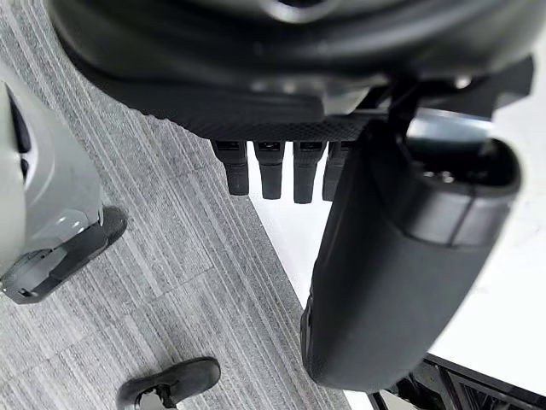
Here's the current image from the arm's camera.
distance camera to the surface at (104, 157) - 20.1 inches
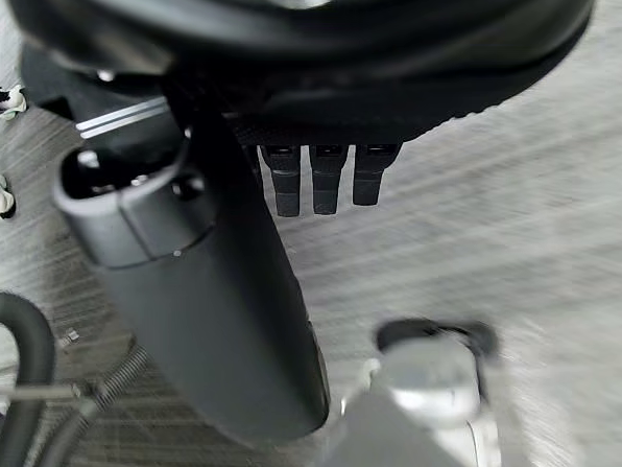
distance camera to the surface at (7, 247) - 42.3 inches
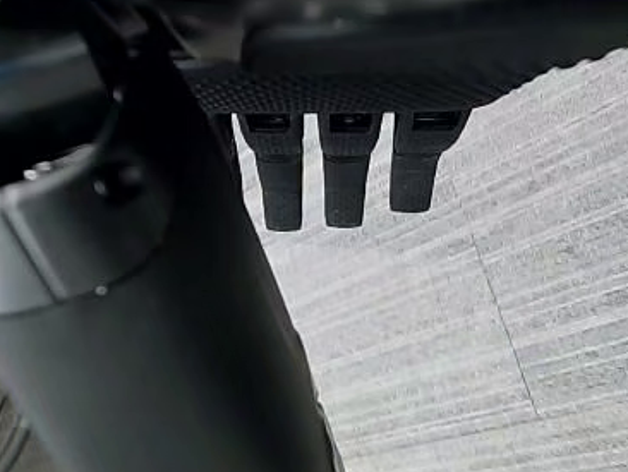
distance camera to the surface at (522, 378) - 24.5 inches
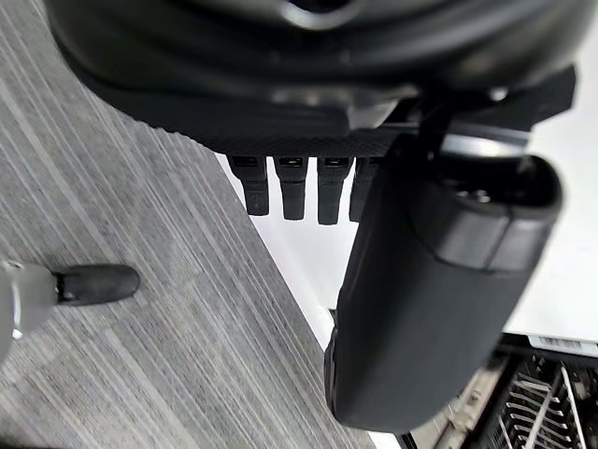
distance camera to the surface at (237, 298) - 24.4 inches
